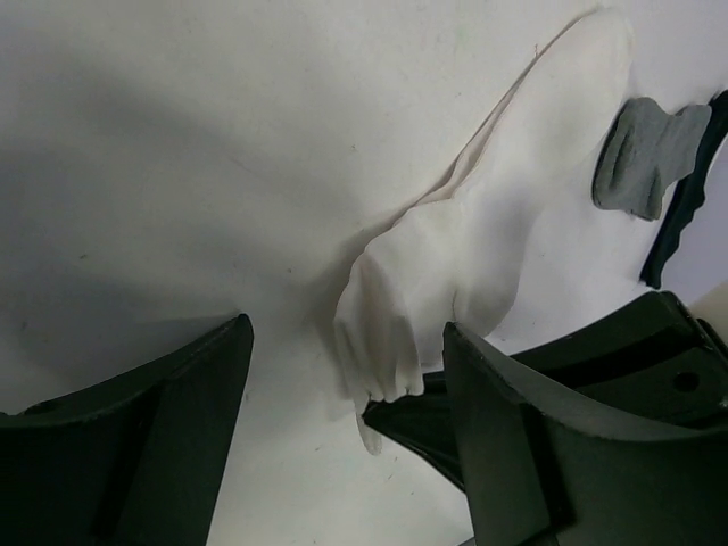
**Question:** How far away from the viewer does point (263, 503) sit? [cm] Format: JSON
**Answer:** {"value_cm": 19.6}

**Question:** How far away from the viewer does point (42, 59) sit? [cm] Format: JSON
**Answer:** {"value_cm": 9.0}

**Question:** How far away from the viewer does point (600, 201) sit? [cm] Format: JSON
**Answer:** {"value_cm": 34.5}

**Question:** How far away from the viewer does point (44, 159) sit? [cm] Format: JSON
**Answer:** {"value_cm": 9.6}

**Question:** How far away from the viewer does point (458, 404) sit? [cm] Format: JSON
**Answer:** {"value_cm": 12.7}

